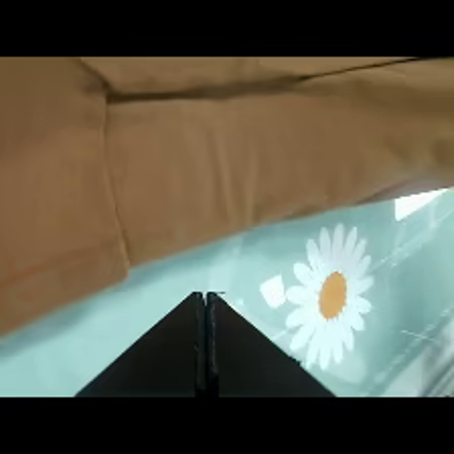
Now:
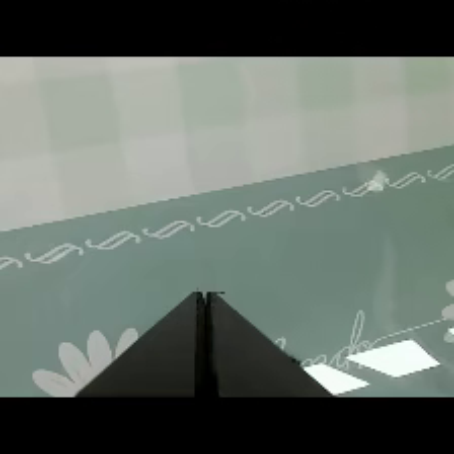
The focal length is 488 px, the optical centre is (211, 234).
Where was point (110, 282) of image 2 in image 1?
out of view
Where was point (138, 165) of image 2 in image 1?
out of view
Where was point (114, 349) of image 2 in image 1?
out of view
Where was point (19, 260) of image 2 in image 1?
out of view
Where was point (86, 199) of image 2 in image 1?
out of view
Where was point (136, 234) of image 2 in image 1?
out of view
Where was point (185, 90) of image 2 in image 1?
out of view
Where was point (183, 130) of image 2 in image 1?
out of view
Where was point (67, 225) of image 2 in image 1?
out of view
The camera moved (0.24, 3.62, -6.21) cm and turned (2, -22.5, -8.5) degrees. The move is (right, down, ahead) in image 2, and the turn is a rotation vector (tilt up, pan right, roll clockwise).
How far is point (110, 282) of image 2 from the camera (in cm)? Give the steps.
Match in image 1: out of view, so can't triangulate
Depth by eye ≈ 29.7 cm
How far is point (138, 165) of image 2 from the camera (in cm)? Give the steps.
Match in image 1: out of view, so can't triangulate
Depth by eye ≈ 29.0 cm
